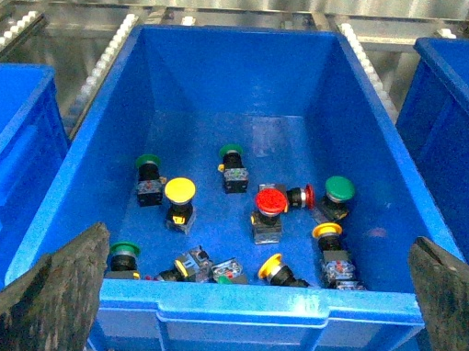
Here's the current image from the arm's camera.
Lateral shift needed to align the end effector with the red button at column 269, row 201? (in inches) 2.1 right
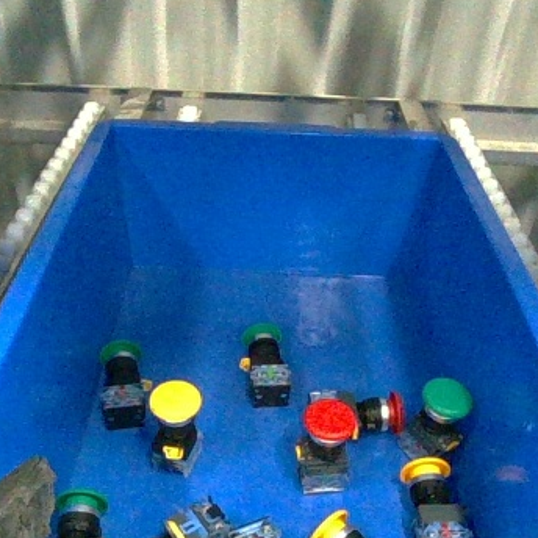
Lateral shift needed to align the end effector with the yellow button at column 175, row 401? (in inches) 2.4 left
